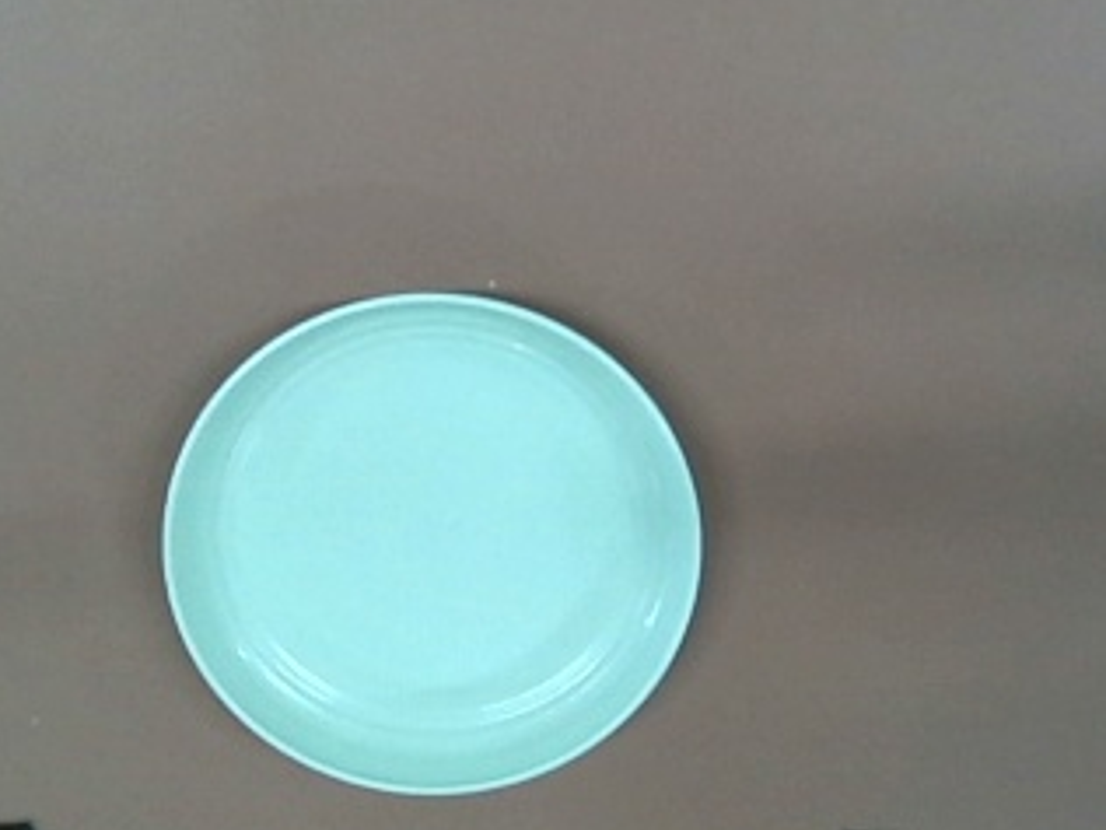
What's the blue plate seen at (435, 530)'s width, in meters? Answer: 0.194 meters.
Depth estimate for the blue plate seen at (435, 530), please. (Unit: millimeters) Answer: 510 millimeters.
